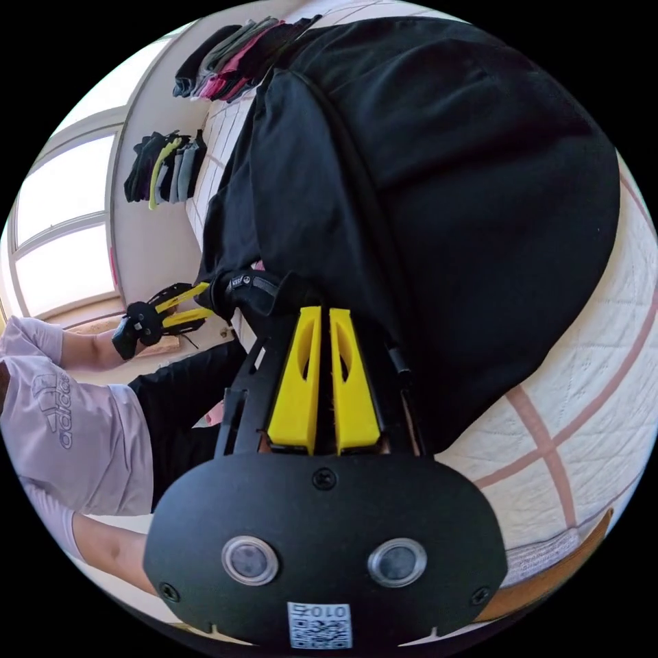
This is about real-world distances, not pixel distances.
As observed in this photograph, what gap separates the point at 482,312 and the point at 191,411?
58.2 centimetres

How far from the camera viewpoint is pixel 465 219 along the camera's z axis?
0.078 meters

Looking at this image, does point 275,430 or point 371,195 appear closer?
point 275,430

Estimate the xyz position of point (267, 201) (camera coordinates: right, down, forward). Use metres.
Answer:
(-0.067, -0.150, 0.177)

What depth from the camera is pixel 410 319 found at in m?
0.113

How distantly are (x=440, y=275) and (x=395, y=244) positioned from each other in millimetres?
35

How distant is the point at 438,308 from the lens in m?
0.102

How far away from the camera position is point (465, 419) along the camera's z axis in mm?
98

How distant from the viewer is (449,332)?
0.099 m

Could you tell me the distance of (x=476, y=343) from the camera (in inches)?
3.51

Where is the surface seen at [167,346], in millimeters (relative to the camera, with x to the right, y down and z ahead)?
(-1389, 92, 1317)

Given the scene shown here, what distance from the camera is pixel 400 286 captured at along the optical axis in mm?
112

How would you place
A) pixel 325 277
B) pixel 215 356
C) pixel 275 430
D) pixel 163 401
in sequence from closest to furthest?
pixel 275 430 → pixel 325 277 → pixel 163 401 → pixel 215 356

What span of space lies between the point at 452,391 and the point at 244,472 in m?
0.119

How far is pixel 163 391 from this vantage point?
359 millimetres

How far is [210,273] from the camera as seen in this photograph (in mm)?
320

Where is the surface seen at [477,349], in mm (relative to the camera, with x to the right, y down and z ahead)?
(85, 8, 89)

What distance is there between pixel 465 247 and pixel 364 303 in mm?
72

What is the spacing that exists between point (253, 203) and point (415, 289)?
0.684 ft

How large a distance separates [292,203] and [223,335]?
6.003ft

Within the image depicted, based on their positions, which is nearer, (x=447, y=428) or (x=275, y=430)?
(x=275, y=430)

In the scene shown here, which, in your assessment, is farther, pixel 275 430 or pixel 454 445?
pixel 454 445

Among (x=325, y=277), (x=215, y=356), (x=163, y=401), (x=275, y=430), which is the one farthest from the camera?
(x=215, y=356)
